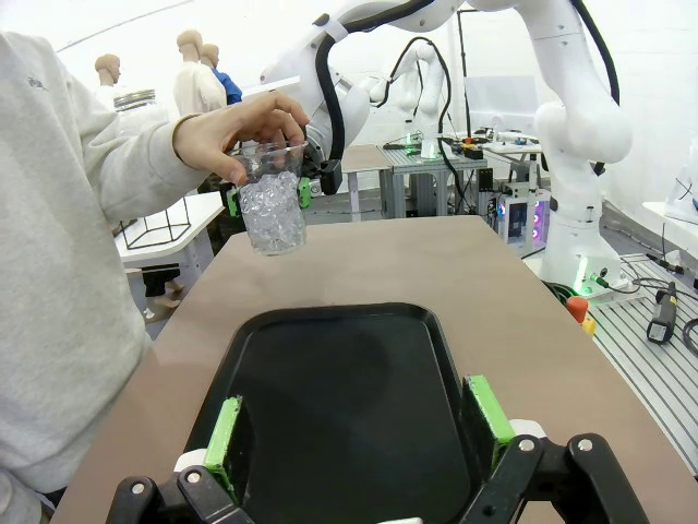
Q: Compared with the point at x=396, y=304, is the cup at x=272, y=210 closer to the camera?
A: yes
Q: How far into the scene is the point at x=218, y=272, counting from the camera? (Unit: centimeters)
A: roughly 72.7 centimeters
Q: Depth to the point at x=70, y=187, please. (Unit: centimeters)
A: roughly 40.1 centimeters
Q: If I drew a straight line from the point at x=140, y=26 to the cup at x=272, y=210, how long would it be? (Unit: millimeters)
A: roughly 4579 millimeters
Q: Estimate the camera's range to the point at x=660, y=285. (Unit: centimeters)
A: roughly 70.3 centimeters
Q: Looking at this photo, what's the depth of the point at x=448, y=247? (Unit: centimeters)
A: roughly 73.2 centimeters
